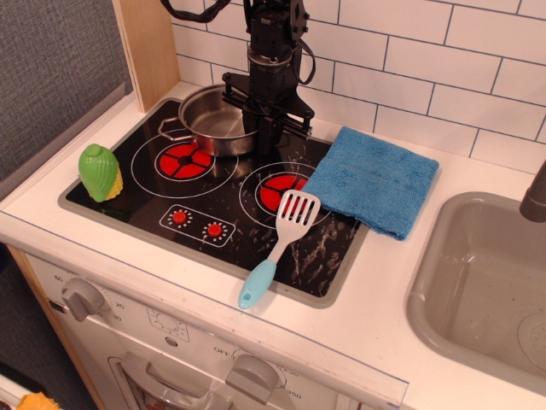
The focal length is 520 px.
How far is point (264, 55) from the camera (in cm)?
44.7
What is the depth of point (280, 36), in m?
0.429
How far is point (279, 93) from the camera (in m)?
0.474
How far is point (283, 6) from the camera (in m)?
0.441
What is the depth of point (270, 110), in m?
0.500
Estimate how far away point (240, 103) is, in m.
0.510
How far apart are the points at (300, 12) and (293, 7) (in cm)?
2.1
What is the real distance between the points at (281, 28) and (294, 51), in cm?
4.2
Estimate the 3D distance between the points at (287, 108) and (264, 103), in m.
0.022
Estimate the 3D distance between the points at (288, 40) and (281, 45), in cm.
1.1
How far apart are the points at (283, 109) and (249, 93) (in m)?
0.038
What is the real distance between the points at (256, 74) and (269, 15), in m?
0.056
